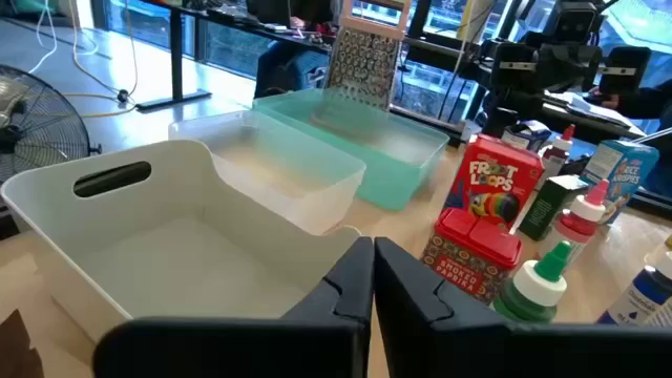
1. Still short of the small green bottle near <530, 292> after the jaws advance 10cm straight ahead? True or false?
false
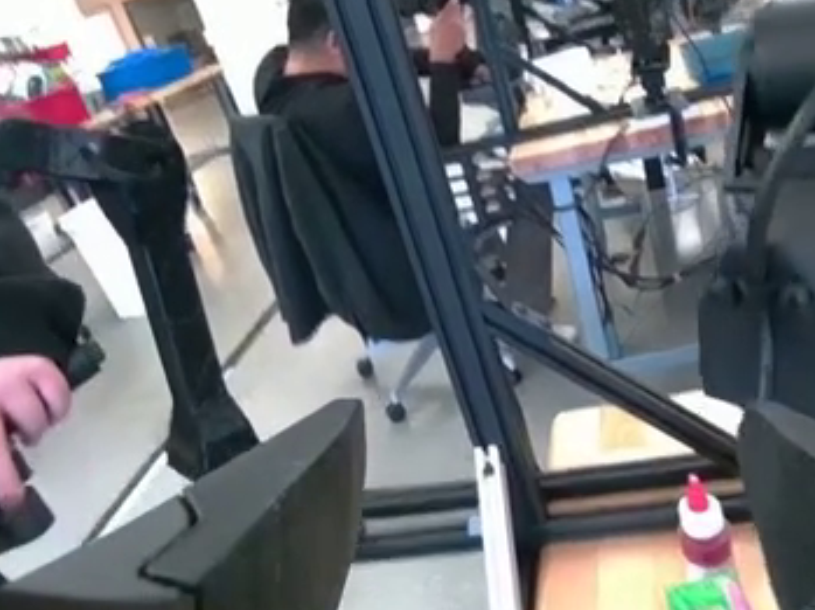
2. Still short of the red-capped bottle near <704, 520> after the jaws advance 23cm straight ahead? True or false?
true
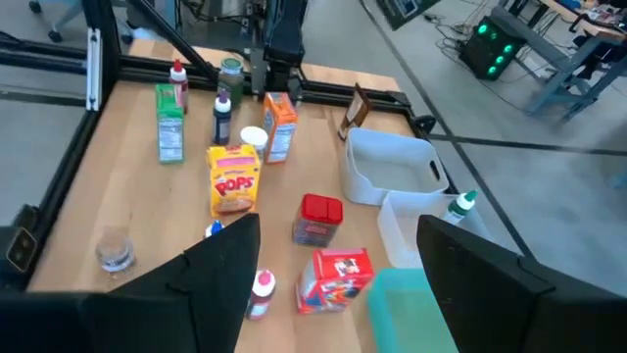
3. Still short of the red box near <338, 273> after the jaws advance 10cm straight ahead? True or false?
true
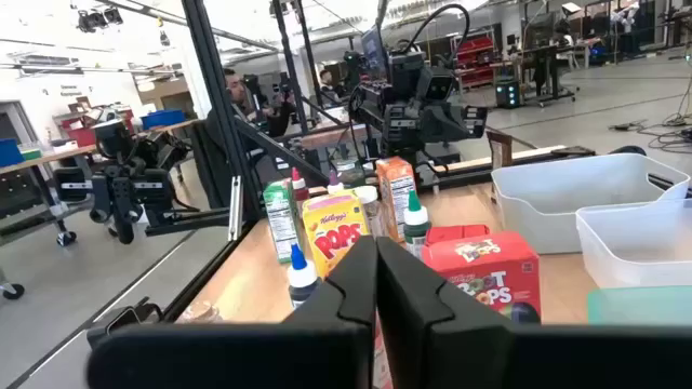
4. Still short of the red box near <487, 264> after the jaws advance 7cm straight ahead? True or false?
true
